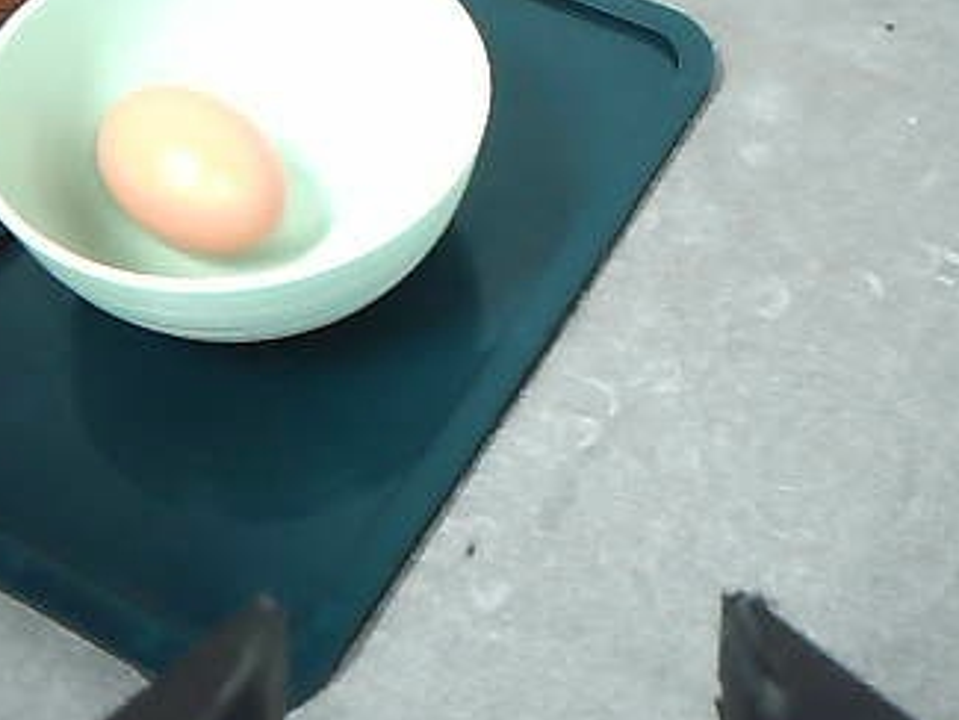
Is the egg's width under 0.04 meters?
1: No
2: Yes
1

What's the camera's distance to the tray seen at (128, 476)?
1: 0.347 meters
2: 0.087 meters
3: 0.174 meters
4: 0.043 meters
1

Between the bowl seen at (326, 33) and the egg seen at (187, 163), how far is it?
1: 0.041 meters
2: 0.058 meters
2

